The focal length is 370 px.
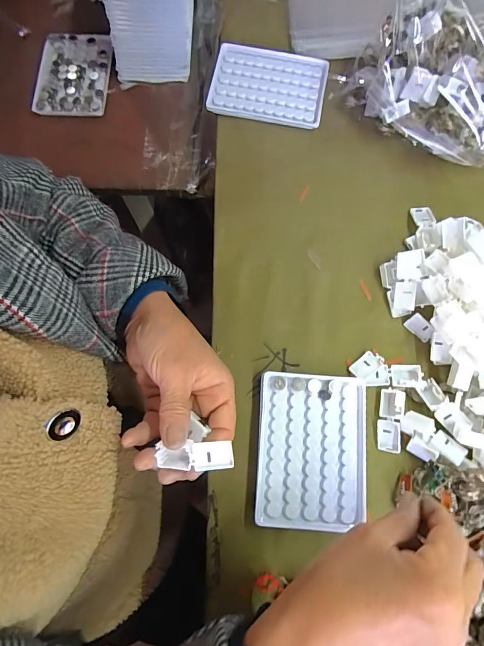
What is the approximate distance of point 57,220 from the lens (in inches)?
14.03

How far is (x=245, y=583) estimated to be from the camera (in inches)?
12.30

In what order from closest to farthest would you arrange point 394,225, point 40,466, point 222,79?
point 40,466
point 394,225
point 222,79

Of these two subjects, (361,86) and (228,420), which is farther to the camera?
(361,86)

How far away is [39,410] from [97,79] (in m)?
0.467

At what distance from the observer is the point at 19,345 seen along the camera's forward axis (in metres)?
0.239

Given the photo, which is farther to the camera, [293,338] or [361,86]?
[361,86]

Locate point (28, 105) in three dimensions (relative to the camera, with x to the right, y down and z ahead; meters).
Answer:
(-0.279, -0.283, 0.477)

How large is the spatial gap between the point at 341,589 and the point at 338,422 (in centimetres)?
14.4

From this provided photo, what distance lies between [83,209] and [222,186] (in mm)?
149

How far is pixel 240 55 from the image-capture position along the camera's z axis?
42.8 centimetres

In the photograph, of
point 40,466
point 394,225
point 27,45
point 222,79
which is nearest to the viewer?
point 40,466

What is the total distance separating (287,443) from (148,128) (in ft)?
1.417

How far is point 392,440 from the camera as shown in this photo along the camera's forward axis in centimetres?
33.5

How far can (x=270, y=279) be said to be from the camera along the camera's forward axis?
38.2 centimetres

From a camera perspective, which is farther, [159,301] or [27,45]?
[27,45]

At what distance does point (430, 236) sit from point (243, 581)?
0.374m

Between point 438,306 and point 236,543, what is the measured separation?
0.919ft

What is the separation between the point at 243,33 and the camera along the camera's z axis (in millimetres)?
471

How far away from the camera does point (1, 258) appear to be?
0.768 feet

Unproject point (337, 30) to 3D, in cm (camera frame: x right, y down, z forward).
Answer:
(11.5, -35.3, 44.3)

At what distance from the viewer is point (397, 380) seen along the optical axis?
1.137 feet

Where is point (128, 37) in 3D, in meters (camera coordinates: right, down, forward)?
(-0.134, -0.337, 0.433)
